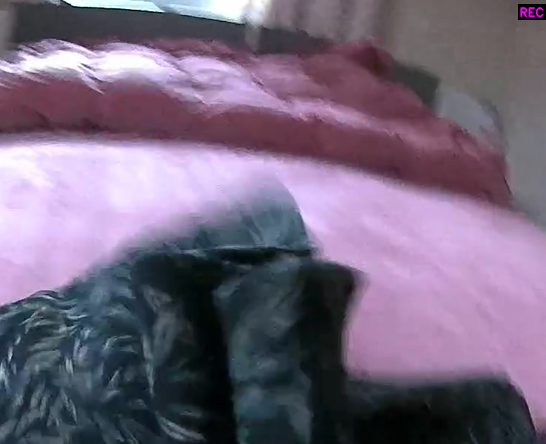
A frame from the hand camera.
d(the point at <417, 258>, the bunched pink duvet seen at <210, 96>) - 70.9 cm
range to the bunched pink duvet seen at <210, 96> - 110.5 cm
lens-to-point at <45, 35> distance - 150.4 cm
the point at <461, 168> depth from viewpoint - 133.7 cm
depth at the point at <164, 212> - 53.2 cm
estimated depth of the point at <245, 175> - 80.2 cm
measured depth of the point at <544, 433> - 28.5 cm
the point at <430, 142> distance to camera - 134.3 cm
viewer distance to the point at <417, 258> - 59.0 cm
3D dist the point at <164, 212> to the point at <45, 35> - 140.2 cm
